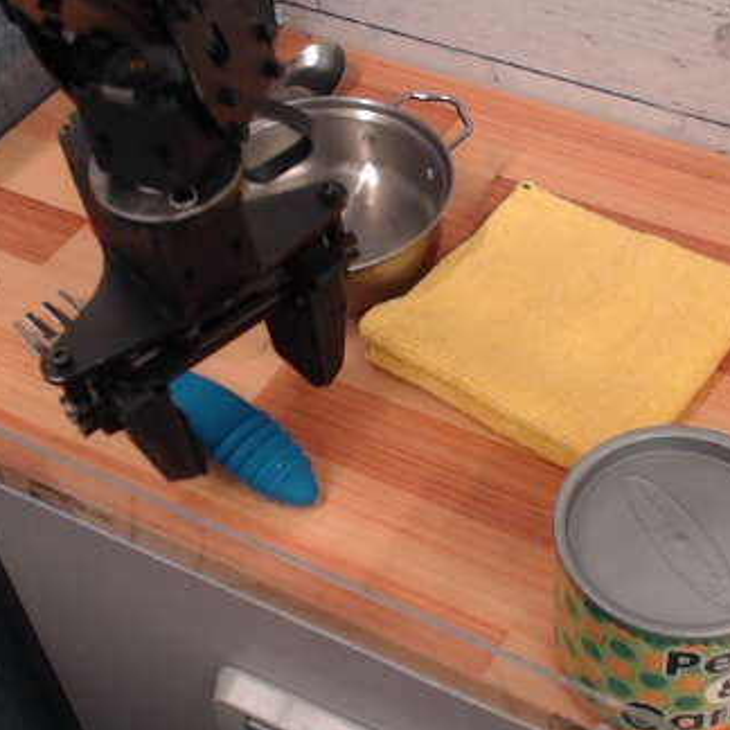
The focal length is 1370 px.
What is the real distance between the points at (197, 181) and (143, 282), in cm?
5.5
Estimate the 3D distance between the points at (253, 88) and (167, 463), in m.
0.124
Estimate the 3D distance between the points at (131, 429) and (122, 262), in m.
0.048
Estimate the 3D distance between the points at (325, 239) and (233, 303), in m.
0.045
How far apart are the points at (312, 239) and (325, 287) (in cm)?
1.5
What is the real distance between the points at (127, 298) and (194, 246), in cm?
3.4
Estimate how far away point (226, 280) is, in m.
0.385
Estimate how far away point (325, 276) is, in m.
0.412
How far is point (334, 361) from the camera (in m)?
0.441
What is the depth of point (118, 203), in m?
0.349
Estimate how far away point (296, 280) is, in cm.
41.4
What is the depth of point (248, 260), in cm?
38.7
